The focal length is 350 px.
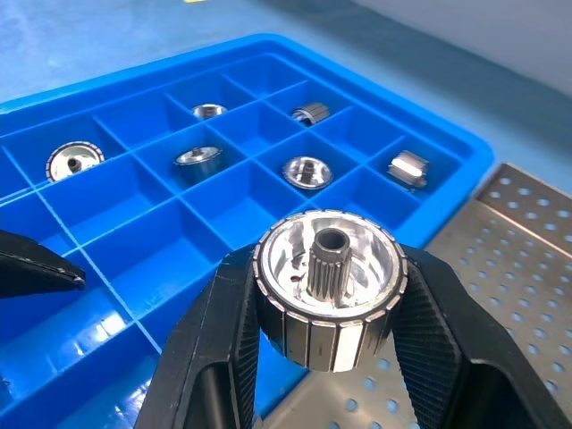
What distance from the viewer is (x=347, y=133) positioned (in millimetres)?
302

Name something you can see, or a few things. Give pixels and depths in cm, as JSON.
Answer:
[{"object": "metal roller", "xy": [326, 287], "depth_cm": 7.7}]

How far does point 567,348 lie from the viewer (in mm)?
214

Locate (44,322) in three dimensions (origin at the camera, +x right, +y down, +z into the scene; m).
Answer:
(-0.129, 0.061, 0.192)

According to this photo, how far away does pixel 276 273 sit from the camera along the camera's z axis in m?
0.082

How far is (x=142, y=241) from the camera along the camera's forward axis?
0.691 feet

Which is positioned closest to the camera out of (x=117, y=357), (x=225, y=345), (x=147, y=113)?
(x=225, y=345)

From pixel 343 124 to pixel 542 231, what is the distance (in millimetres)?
174

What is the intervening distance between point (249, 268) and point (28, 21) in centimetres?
57.6

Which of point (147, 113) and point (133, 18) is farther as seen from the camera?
point (133, 18)

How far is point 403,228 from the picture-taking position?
7.56 inches

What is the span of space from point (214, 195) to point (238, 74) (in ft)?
0.439

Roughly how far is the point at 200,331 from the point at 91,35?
1.723ft

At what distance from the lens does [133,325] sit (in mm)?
157

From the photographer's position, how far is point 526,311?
0.227 m

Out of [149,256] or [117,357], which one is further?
[149,256]

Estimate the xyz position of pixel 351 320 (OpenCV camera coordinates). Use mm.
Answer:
(14, 22, 71)

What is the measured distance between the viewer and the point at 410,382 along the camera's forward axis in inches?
2.99
